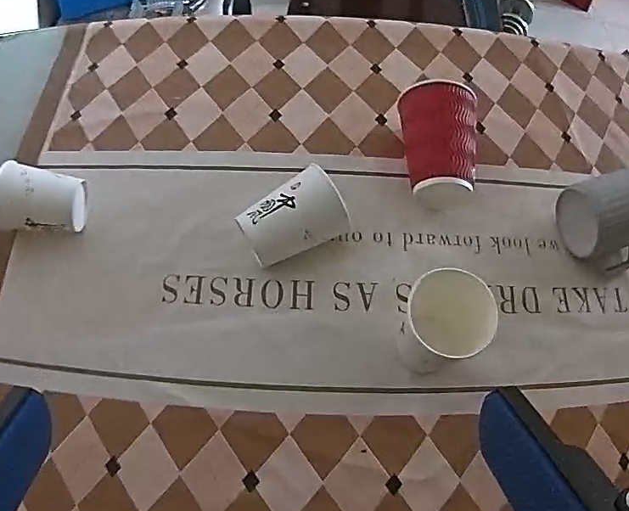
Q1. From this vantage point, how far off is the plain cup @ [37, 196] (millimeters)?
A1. roughly 453 mm

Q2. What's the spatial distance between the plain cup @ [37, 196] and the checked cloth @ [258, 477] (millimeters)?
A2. roughly 333 mm

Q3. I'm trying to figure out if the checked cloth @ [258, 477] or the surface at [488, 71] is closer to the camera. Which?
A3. the checked cloth @ [258, 477]

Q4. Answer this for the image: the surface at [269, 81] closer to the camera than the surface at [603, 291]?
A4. nope

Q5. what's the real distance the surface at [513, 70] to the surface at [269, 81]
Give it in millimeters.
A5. roughly 331 mm

